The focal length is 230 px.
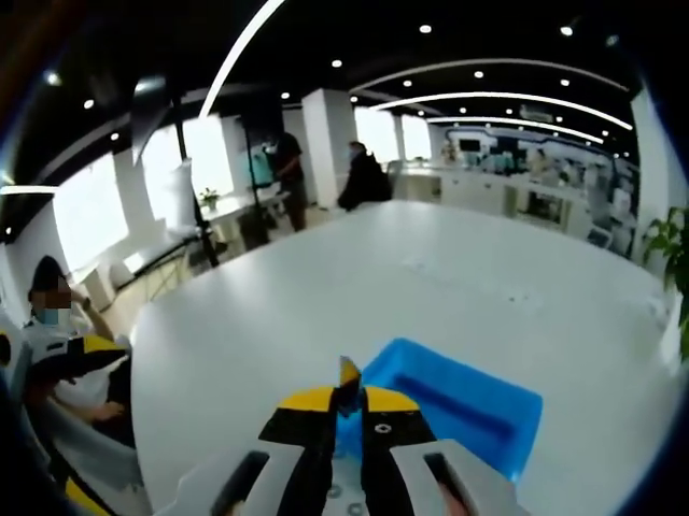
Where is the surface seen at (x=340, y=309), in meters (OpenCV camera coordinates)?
(-0.011, 0.059, 0.376)

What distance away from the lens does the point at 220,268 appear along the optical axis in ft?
1.965

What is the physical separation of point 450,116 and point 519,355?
599.8 centimetres

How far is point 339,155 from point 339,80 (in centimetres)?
135.7

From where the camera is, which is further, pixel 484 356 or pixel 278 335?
pixel 278 335

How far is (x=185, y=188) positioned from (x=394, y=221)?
70.0cm

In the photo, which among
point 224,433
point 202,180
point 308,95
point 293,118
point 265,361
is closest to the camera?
point 224,433

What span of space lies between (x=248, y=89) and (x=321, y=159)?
1.751 meters

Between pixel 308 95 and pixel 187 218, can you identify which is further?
pixel 308 95

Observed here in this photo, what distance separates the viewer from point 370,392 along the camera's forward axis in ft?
0.302

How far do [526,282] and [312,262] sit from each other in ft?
1.600

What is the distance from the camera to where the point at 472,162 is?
3.670m

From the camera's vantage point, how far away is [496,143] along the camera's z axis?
349.2cm

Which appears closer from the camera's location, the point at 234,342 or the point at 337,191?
the point at 234,342

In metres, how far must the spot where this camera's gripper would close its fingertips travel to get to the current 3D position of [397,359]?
0.122

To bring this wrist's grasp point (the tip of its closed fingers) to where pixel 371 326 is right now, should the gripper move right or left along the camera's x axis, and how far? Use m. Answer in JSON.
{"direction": "right", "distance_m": 0.032}

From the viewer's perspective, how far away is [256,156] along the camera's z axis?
140.3 centimetres

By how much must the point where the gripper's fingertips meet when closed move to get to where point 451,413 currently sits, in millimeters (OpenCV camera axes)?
(103, 83, 60)

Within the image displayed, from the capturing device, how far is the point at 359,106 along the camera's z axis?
3.754m

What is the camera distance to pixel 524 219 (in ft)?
8.565

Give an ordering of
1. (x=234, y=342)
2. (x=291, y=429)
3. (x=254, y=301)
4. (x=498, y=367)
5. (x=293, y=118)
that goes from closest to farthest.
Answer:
(x=291, y=429) → (x=498, y=367) → (x=234, y=342) → (x=254, y=301) → (x=293, y=118)

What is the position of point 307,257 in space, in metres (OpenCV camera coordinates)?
(-0.103, -0.041, 0.580)

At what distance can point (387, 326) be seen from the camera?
32.6 centimetres

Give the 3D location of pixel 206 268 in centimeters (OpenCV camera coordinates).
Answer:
(-118.1, -4.3, 165.1)

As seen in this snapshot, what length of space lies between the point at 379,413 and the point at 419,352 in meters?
0.156

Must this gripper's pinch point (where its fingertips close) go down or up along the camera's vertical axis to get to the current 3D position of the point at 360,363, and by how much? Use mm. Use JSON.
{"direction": "down", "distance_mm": 52}

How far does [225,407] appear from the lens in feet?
0.711
